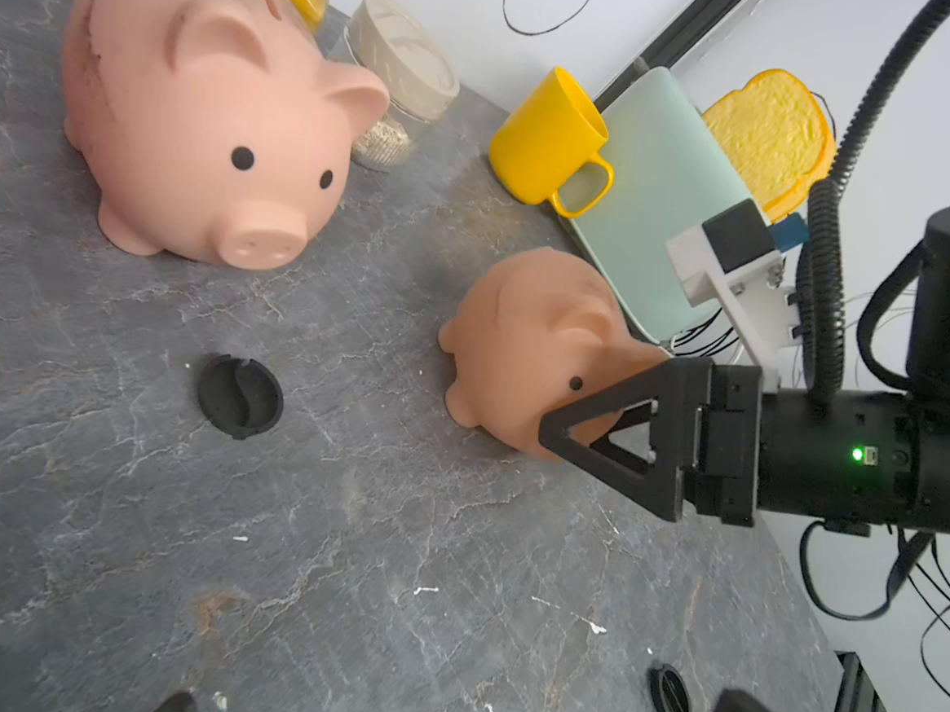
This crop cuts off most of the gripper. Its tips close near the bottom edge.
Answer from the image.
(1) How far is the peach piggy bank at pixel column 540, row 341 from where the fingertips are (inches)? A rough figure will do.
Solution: Distance is 8in.
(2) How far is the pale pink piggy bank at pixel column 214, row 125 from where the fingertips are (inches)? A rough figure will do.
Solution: Distance is 7in.
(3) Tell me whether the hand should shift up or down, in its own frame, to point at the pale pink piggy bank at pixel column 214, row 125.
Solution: It's up in the gripper's frame.
